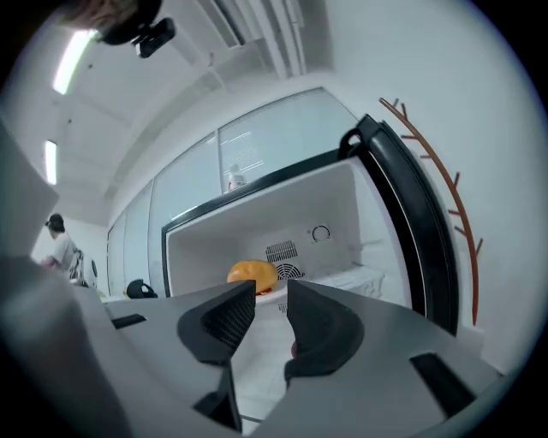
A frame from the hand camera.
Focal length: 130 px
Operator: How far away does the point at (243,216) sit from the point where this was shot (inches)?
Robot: About 8.8 inches.
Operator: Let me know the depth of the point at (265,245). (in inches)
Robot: I'd say 14.4 inches.
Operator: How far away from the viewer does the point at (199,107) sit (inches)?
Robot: It's about 51.3 inches away.
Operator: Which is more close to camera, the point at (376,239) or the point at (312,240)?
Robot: The point at (376,239) is closer.
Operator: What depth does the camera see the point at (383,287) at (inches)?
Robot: Estimated at 5.4 inches.
